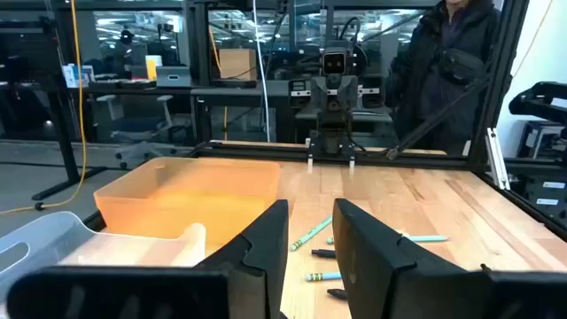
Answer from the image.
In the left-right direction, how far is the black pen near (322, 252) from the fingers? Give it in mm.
The off-center distance of the black pen near (322, 252) from the gripper centerline is 38mm right.
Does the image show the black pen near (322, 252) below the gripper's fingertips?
Yes.
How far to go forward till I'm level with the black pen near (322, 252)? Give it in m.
Along where the gripper points, the separation between its tips and the black pen near (322, 252) is 0.232m.
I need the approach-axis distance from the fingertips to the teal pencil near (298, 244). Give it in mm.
Looking down the gripper's axis, the fingertips are behind the teal pencil near (298, 244) by 256mm.
